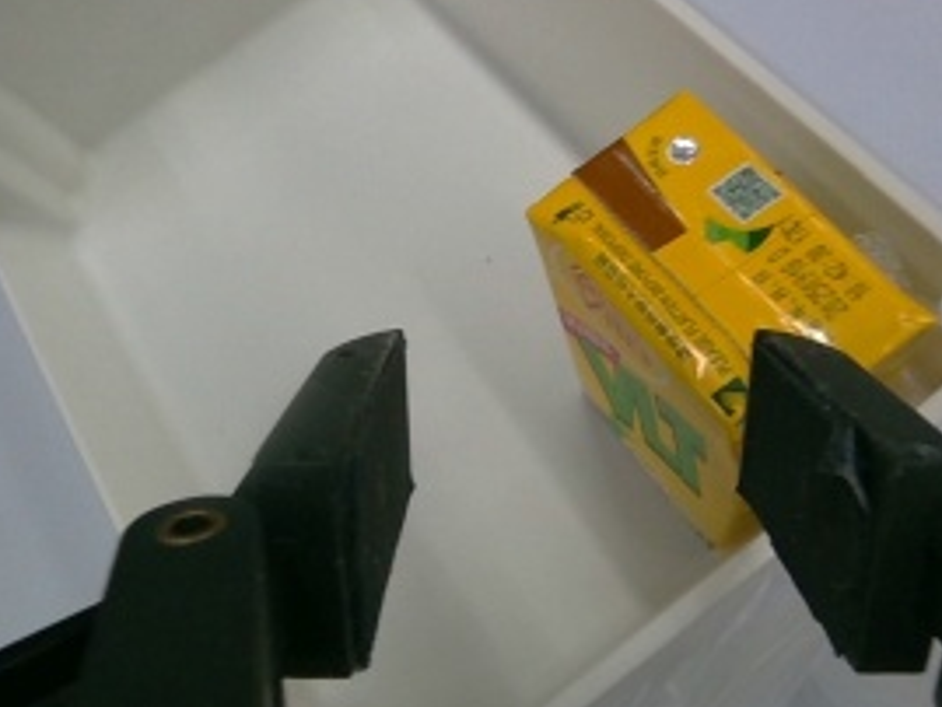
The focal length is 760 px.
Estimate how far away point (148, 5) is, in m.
0.283
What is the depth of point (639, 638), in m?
0.139
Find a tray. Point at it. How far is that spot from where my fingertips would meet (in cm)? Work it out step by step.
Where the fingertips would meet: at (594, 411), depth: about 11.2 cm
Tray: at (243, 134), depth: about 30.0 cm
Ahead = object depth - fingertip depth = 30.0 - 11.2 = 18.8 cm
Right of the fingertips: about -12.4 cm
Down from the fingertips: about -9.8 cm
Total distance = sqrt(ahead^2 + right^2 + down^2) = sqrt(18.8^2 + (-12.4)^2 + (-9.8)^2) = 24.6 cm
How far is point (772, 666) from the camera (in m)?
0.184
